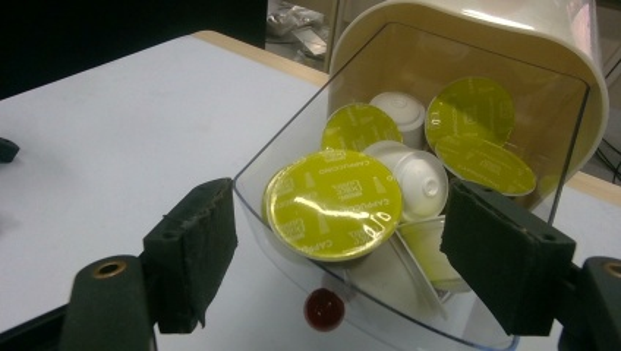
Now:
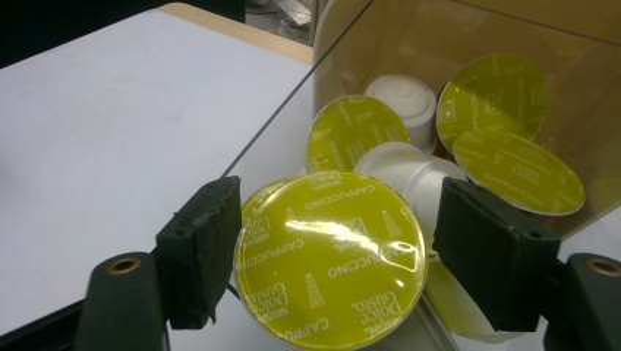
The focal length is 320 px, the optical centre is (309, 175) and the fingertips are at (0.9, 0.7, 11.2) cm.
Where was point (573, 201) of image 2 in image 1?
[525, 187]
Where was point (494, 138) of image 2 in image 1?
[469, 141]
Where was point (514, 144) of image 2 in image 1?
[485, 146]
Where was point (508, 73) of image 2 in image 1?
[481, 92]
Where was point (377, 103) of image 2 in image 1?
[377, 110]
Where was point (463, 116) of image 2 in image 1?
[446, 124]
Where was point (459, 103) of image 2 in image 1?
[442, 114]
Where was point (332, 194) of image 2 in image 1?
[338, 164]
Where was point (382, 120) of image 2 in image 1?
[381, 123]
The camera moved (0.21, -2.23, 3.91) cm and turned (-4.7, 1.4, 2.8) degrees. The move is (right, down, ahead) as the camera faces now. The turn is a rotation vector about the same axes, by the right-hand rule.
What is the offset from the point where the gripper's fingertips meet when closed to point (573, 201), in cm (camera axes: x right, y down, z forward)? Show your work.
Same point in image 1: (525, 187)
Lens distortion: small
Corrected for the turn = (525, 187) rotated by (4.7, -1.4, -2.8) degrees = (514, 151)
Shift in x = 514 − 573 = -59 px
Pixels from centre = 514 − 309 = 205 px
Depth = (focal length × move right − pixels from centre × move ahead) / shift = (320 × 0.21 − 205 × 3.91) / (-59) = (67.2 − 801.55) / (-59) = -734.35 / (-59) = 12.4 cm
Right of the camera = (x − centre x) × depth / focal length = (573 − 309) × 12.4 / 320 = 10.2 cm
Down from the camera = (y − centre y) × depth / focal length = (201 − 175) × 12.4 / 320 = 1.0 cm
Offset = (right, down, depth) − fingertips = (10.2, 1.0, 12.4) − (0.9, 0.7, 11.2) = (9.3, 0.3, 1.2) cm
Between the fingers? no
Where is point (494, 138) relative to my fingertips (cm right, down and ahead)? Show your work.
Same point in image 1: (469, 141)
Lens distortion: small
Corrected for the turn = (469, 141) rotated by (4.7, -1.4, -2.8) degrees = (459, 107)
Shift in x = 459 − 494 = -35 px
Pixels from centre = 459 − 309 = 150 px
Depth = (focal length × move right − pixels from centre × move ahead) / shift = (320 × 0.21 − 150 × 3.91) / (-35) = (67.2 − 586.5) / (-35) = -519.3 / (-35) = 14.8 cm
Right of the camera = (x − centre x) × depth / focal length = (494 − 309) × 14.8 / 320 = 8.6 cm
Down from the camera = (y − centre y) × depth / focal length = (138 − 175) × 14.8 / 320 = -1.7 cm
Offset = (right, down, depth) − fingertips = (8.6, -1.7, 14.8) − (0.9, 0.7, 11.2) = (7.7, -2.4, 3.6) cm
Between the fingers? no
